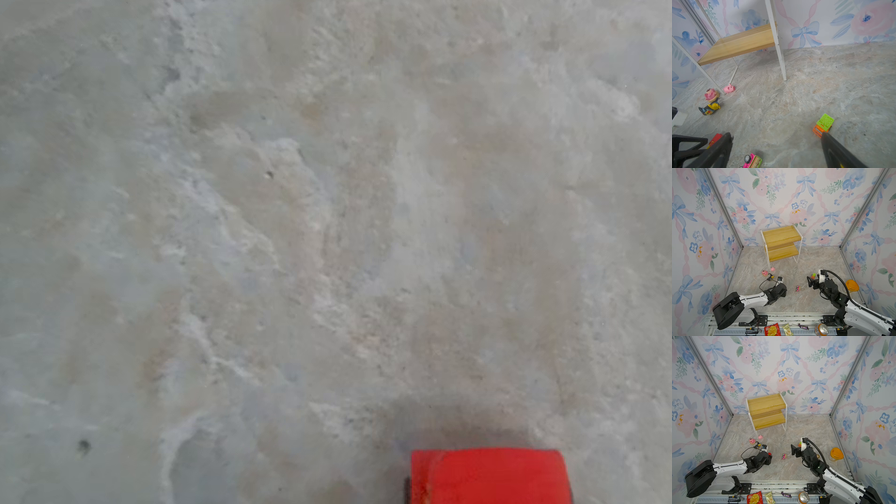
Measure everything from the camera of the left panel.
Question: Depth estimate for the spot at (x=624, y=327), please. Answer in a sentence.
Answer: The camera is separated from the spot at (x=624, y=327) by 13.0 centimeters.

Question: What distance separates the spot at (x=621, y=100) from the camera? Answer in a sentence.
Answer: In this image, the depth of the spot at (x=621, y=100) is roughly 15.0 centimeters.

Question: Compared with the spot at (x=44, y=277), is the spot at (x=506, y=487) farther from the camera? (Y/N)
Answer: N

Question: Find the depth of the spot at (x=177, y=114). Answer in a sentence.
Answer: From the viewpoint of this photo, the spot at (x=177, y=114) is 15.6 centimeters away.

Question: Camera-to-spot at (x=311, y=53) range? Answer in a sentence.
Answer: In camera coordinates, the spot at (x=311, y=53) has a depth of 16.0 centimeters.

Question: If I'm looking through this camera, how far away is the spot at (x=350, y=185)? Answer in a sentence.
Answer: The z-distance from the camera to the spot at (x=350, y=185) is 14.7 centimeters.

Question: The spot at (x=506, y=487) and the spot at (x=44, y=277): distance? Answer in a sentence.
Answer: From the spot at (x=506, y=487) to the spot at (x=44, y=277) it is 9.9 centimeters.

